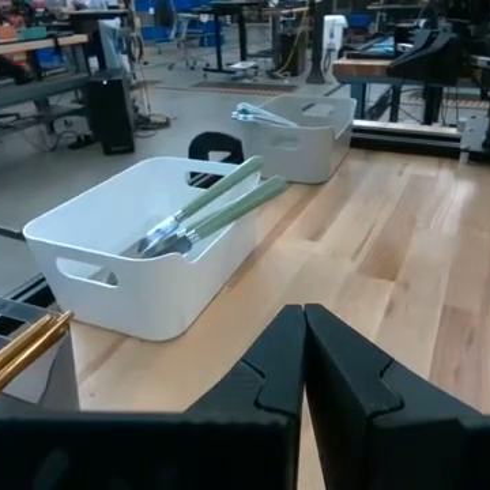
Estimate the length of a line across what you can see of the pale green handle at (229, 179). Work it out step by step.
True span ≈ 10.1 cm
Edges: (178, 215), (262, 158)
Span in the image = √((262 - 178)² + (215 - 158)²) = 102 px
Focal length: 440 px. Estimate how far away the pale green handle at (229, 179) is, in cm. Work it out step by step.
Depth = focal length × true span / span in the image = 440 × 10.1 / 102 = 43.6 cm
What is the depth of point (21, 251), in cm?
227.3
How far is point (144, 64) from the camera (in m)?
5.628
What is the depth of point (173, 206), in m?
0.499
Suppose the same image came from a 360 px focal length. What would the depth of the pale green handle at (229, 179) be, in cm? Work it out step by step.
Depth = focal length × true span / span in the image = 360 × 10.1 / 102 = 35.6 cm
